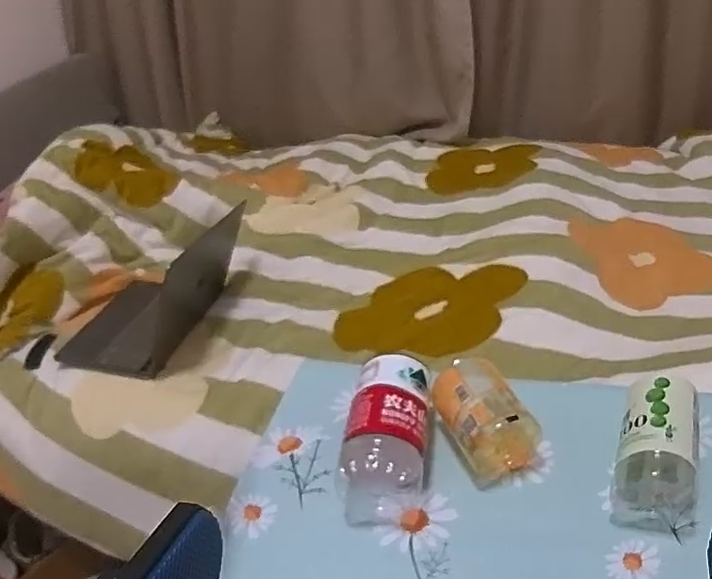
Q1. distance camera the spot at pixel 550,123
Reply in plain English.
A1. In camera coordinates, the spot at pixel 550,123 has a depth of 1.53 m.

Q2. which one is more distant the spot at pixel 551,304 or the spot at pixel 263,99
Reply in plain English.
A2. Looking at the spot at pixel 551,304 and the spot at pixel 263,99, the one further back is the spot at pixel 263,99.

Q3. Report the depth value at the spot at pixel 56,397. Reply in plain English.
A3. Along the camera's viewing axis, the spot at pixel 56,397 is 0.87 m out.

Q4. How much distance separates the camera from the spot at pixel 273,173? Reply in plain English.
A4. Looking through the camera, the spot at pixel 273,173 is about 1.40 m away.

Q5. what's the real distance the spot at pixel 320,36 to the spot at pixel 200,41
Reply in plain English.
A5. The spot at pixel 320,36 and the spot at pixel 200,41 are 0.41 m apart.

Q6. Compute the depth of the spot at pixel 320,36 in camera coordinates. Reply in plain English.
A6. The spot at pixel 320,36 lies at roughly 1.51 m from the camera.

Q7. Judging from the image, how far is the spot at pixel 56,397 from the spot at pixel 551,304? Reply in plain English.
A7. The estimated distance from the spot at pixel 551,304 to the spot at pixel 56,397 is 0.81 m.

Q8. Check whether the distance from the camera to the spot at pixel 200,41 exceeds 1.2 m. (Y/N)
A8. Y.

